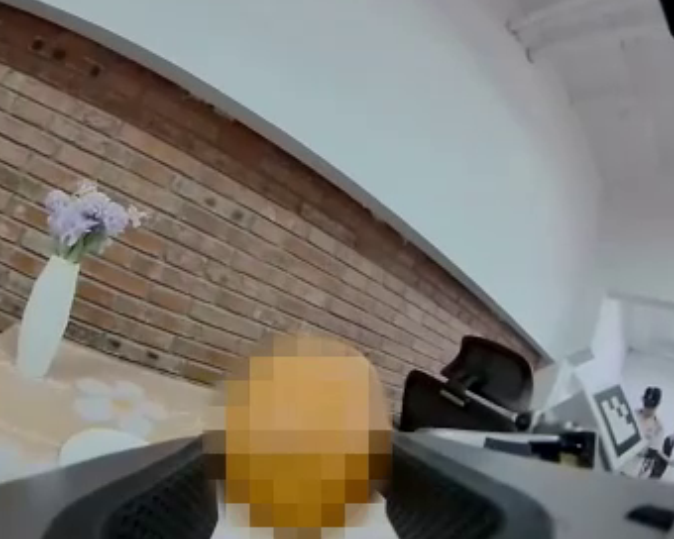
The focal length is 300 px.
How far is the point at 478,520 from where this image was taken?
5.1 centimetres

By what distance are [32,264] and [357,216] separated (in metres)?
0.98

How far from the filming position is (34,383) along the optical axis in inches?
12.72

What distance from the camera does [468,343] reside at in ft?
3.44

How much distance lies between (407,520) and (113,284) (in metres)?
0.84

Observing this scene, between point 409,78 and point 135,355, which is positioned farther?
point 409,78

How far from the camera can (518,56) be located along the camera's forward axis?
132.5 cm

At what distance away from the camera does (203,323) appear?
79.6cm

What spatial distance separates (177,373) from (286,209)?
1.950 feet

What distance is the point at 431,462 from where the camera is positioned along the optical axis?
0.07 m

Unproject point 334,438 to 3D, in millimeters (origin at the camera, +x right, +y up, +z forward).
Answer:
(0, -54, 87)

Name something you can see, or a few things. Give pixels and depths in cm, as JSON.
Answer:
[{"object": "orange", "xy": [304, 436], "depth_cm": 8.5}]

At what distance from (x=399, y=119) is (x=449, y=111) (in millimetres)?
278

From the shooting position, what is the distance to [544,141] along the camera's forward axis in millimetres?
1505

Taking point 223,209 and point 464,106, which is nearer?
point 223,209

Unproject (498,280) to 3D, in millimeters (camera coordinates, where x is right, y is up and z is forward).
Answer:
(771, -45, 1359)

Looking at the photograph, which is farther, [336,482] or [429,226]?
[429,226]

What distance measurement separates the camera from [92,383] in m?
0.43
